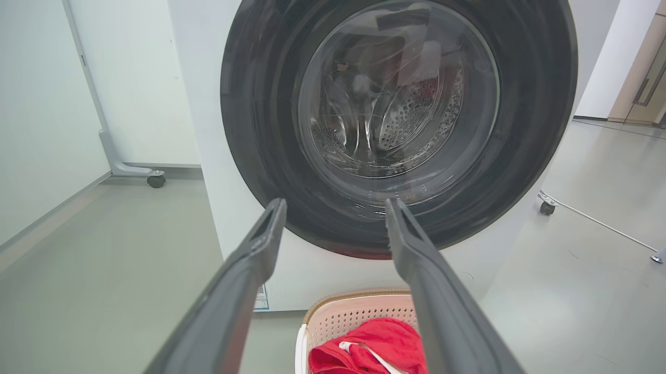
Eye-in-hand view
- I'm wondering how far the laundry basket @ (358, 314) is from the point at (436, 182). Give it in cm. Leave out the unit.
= 30.8
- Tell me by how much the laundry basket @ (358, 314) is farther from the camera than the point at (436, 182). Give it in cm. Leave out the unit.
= 7.7
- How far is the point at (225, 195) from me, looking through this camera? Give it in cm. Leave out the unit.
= 45.2
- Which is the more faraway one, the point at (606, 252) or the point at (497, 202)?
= point at (606, 252)
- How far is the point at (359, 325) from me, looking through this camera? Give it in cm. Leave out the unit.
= 52.3
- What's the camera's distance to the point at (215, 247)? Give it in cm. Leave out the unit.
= 72.4
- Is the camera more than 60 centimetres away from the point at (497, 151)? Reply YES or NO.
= NO
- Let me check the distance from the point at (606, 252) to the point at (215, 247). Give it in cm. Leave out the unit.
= 136.3
